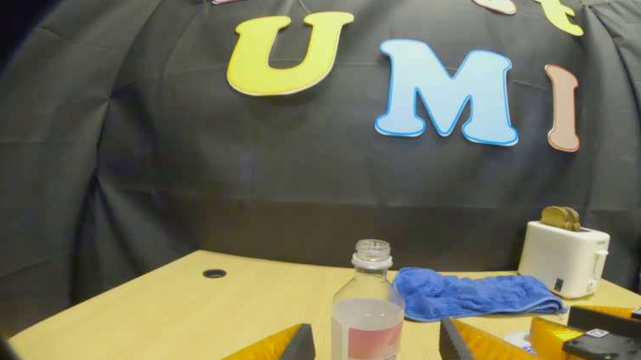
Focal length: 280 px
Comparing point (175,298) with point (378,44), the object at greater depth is point (378,44).
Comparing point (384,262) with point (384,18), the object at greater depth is point (384,18).
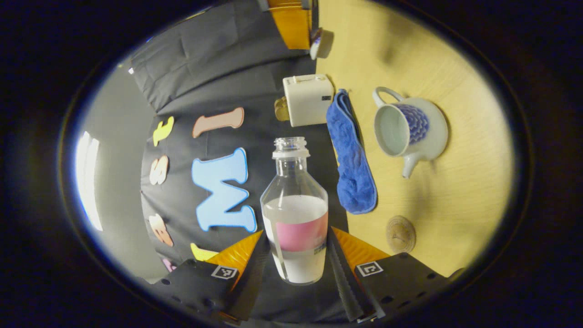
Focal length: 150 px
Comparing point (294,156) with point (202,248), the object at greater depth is point (202,248).
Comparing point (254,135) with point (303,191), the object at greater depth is point (254,135).
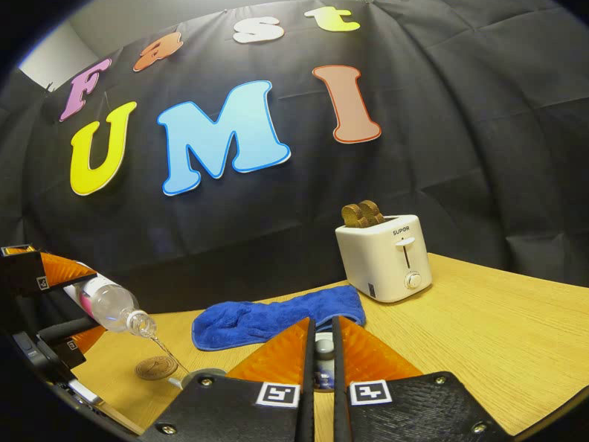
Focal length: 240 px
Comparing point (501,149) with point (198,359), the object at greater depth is point (501,149).
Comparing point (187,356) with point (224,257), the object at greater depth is point (224,257).
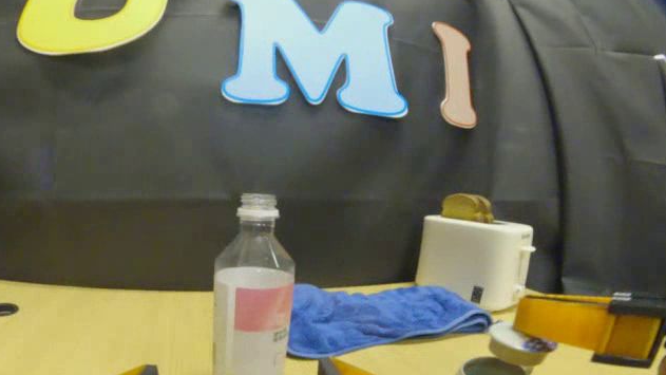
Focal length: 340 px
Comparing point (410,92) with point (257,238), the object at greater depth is point (410,92).
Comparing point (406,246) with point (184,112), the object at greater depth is point (406,246).
